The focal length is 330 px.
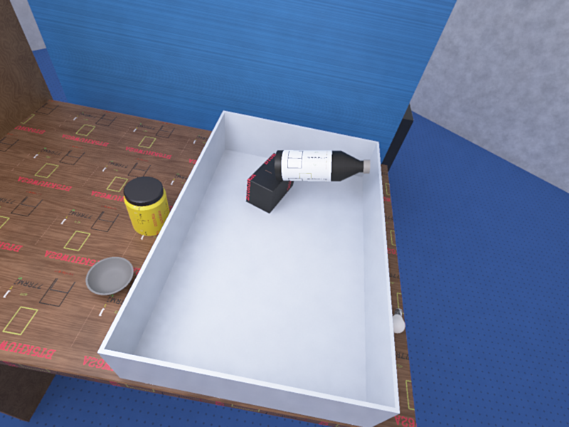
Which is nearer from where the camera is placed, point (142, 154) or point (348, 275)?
point (348, 275)

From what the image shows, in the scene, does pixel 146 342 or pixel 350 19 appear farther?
pixel 350 19

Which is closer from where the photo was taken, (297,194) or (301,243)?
(301,243)

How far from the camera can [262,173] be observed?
74.9cm

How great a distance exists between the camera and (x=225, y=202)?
77.7 cm

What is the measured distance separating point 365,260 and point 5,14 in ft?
3.323

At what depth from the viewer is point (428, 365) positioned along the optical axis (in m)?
1.455

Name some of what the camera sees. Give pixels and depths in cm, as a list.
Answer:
- bowl (109, 275): 61.6 cm
- box (266, 186): 72.2 cm
- bottle (317, 165): 67.9 cm
- jar (146, 205): 62.0 cm

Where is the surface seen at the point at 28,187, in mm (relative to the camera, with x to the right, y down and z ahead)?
(-576, -58, 732)

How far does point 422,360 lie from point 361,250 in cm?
103.1

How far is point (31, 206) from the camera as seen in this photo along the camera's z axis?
0.699 meters

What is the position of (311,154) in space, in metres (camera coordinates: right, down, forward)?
(0.058, -0.125, 0.688)

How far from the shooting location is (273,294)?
63.7 centimetres

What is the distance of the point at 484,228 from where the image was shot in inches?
81.77

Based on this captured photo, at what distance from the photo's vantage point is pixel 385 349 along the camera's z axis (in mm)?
496

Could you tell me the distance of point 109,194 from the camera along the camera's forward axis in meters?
0.749

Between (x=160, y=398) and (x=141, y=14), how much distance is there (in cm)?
127.9

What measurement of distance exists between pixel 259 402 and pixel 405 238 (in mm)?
1628
